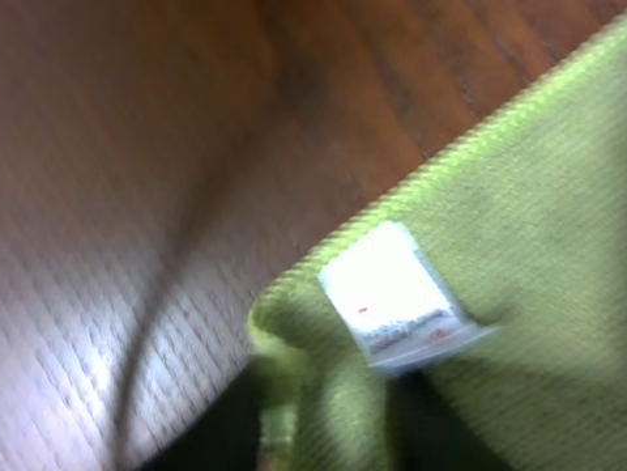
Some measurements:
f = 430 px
Prompt: How far back from the lens is the surface at x=158, y=62?
Response: ~105 mm.

Prompt: Depth of the surface at x=529, y=187 from the viewer?
Response: ~88 mm.

Prompt: What's the straight distance from the surface at x=150, y=332 over to the surface at x=158, y=62?
Response: ~66 mm.

